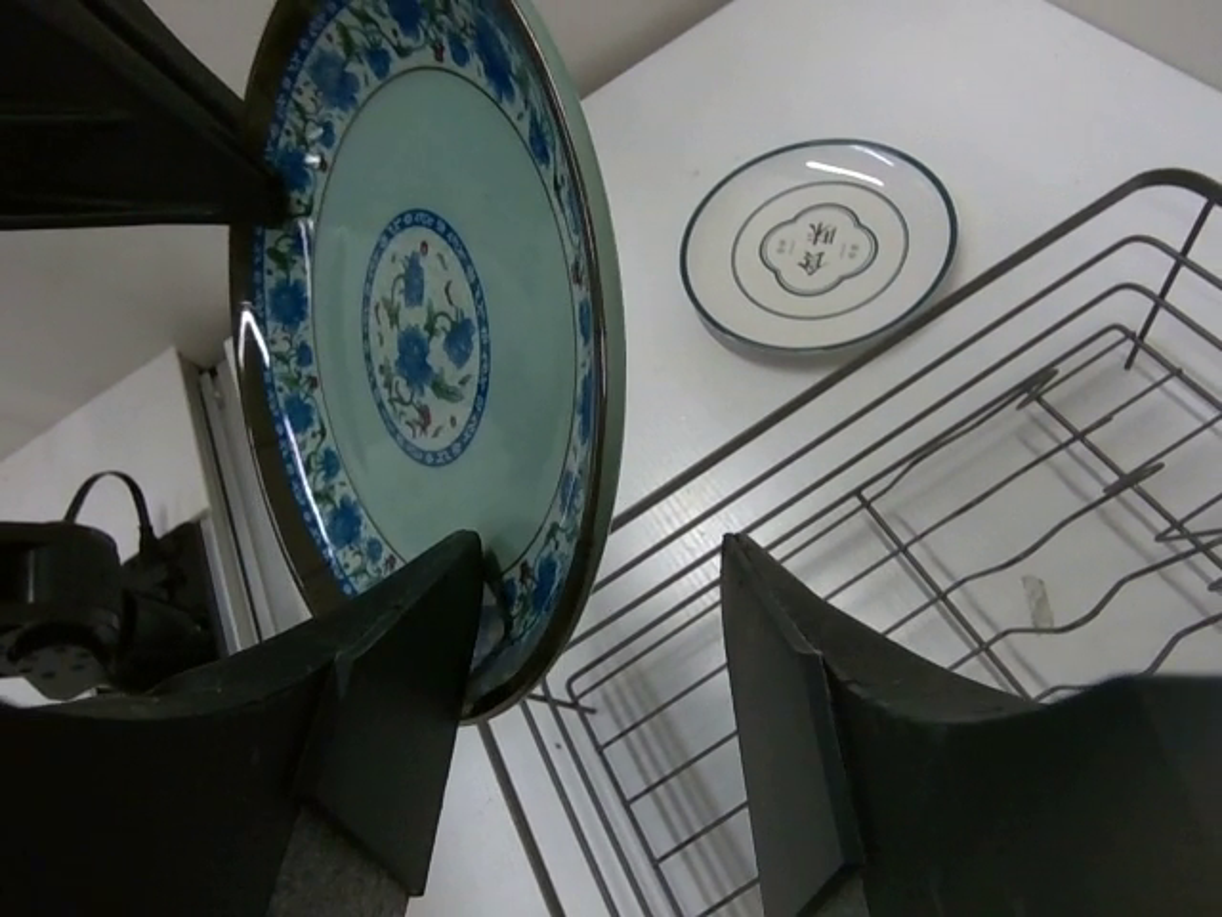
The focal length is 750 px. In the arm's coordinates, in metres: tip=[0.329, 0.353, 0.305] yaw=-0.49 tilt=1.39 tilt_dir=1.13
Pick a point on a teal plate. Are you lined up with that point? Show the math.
Teal plate: at (430, 314)
Going straight down, the gripper lands at: (598, 549)
Gap right in the picture: about -0.026 m
Gap up in the picture: about 0.042 m
Picture right, in the arm's axes = (cos(yaw), sin(yaw)) = (cos(-0.49), sin(-0.49)) = (0.882, -0.471)
Picture up, in the arm's axes = (-sin(yaw), cos(yaw)) = (0.471, 0.882)
Move = gap right * picture right + gap up * picture up = -0.026 * (0.882, -0.471) + 0.042 * (0.471, 0.882) = (-0.003, 0.049) m
Goal = tip + move = (0.329, 0.353) + (-0.003, 0.049) = (0.326, 0.402) m
Length of the move = sqrt((-0.003)^2 + 0.049^2) = 0.049 m
Lined up (within 0.02 m)? 0.049 >= 0.02, so no
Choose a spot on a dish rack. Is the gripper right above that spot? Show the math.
Dish rack: at (995, 488)
Going straight down, the gripper lands at: (598, 549)
Gap right in the picture: about 0.131 m
Gap up in the picture: about 0.126 m
Picture right, in the arm's axes = (cos(yaw), sin(yaw)) = (cos(-0.49), sin(-0.49)) = (0.882, -0.471)
Picture up, in the arm's axes = (-sin(yaw), cos(yaw)) = (0.471, 0.882)
Move = gap right * picture right + gap up * picture up = 0.131 * (0.882, -0.471) + 0.126 * (0.471, 0.882) = (0.175, 0.049) m
Goal = tip + move = (0.329, 0.353) + (0.175, 0.049) = (0.504, 0.402) m
Length of the move = sqrt(0.175^2 + 0.049^2) = 0.182 m
Lined up (within 0.02 m)? 0.182 >= 0.02, so no
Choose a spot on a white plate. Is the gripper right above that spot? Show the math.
White plate: at (821, 239)
Going straight down, the gripper lands at: (598, 549)
Gap right in the picture: about 0.063 m
Gap up in the picture: about 0.324 m
Picture right, in the arm's axes = (cos(yaw), sin(yaw)) = (cos(-0.49), sin(-0.49)) = (0.882, -0.471)
Picture up, in the arm's axes = (-sin(yaw), cos(yaw)) = (0.471, 0.882)
Move = gap right * picture right + gap up * picture up = 0.063 * (0.882, -0.471) + 0.324 * (0.471, 0.882) = (0.208, 0.256) m
Goal = tip + move = (0.329, 0.353) + (0.208, 0.256) = (0.537, 0.609) m
Length of the move = sqrt(0.208^2 + 0.256^2) = 0.330 m
Lined up (within 0.02 m)? 0.330 >= 0.02, so no
